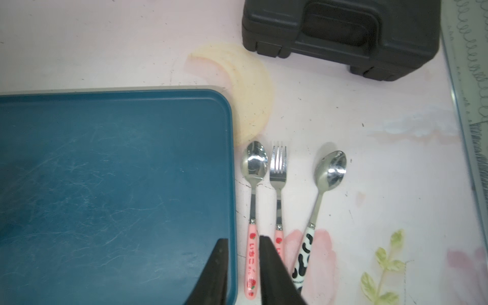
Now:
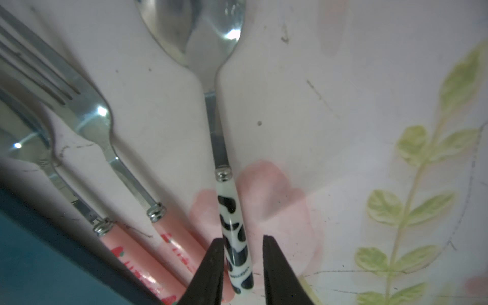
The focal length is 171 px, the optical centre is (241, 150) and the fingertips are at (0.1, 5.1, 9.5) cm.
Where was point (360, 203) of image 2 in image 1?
[357, 276]
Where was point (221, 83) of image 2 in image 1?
[323, 196]
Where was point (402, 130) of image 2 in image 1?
[377, 247]
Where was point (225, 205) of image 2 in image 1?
[309, 238]
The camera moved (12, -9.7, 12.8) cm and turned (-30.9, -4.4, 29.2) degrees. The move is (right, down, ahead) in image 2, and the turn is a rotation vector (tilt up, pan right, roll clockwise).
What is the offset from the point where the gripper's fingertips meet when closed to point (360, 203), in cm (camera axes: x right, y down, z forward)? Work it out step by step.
In image 1: (357, 276)
Lens distortion: small, but non-square pixels can throw off triangulation
Estimated depth ≈ 10.2 cm
Right of the camera ≈ 7.1 cm
Down from the camera ≈ 3.0 cm
From the fingertips = (right, down, depth) − fingertips = (7.1, 3.0, 10.2) − (0.1, 5.1, 9.5) = (7.0, -2.1, 0.7) cm
Is that point where the fingertips would close? no
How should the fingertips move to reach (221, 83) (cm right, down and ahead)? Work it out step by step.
In image 1: (323, 196)
Lens distortion: small
Without the rotation = (323, 196) rotated by (30.9, 4.4, -29.2) degrees = (335, 49)
Disparity in x = 335 − 221 = 114 px
Pixels from centre = 335 − 241 = 94 px
Depth = (focal length × move right − pixels from centre × move ahead) / disparity = (171 × 12 − 94 × 12.8) / 114 = (2052 − 1203.2) / 114 = 848.8 / 114 = 7.4 cm
Right of the camera ≈ -0.9 cm
Down from the camera ≈ -2.7 cm
From the fingertips = (right, down, depth) − fingertips = (-0.9, -2.7, 7.4) − (0.1, 5.1, 9.5) = (-1.0, -7.8, -2.1) cm
Is that point where the fingertips would close? no
